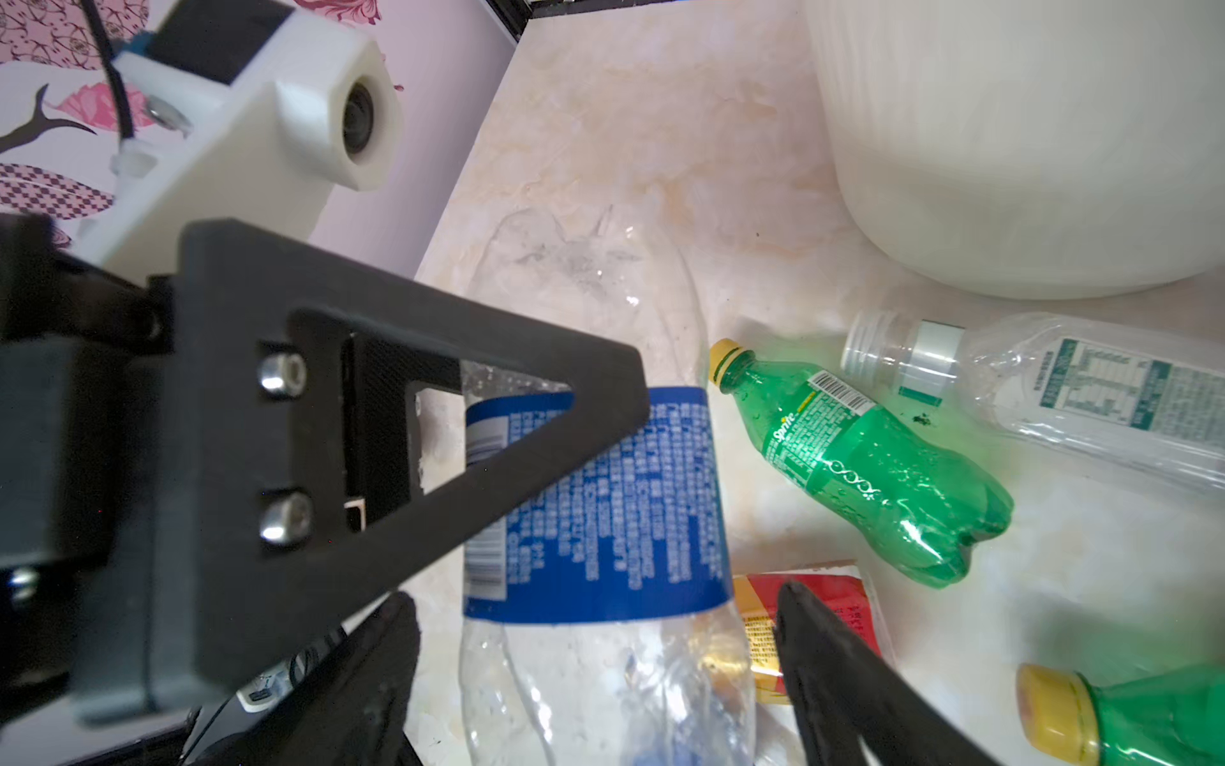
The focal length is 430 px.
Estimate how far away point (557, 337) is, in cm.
8.4
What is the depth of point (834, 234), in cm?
29.9
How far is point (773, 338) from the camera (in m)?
0.30
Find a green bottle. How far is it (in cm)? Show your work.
Pixel: (925, 503)
Endpoints: (813, 497), (882, 408)
Apparent span = √((882 - 813)² + (497 - 408)²) = 113 px
Actual span ≈ 5.5 cm
Distance = focal length × actual span / apparent span = 430 × 5.5 / 113 = 20.9 cm
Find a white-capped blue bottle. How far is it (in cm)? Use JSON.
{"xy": [640, 666], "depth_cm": 8.1}
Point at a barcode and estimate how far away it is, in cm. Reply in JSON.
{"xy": [823, 381], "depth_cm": 23.5}
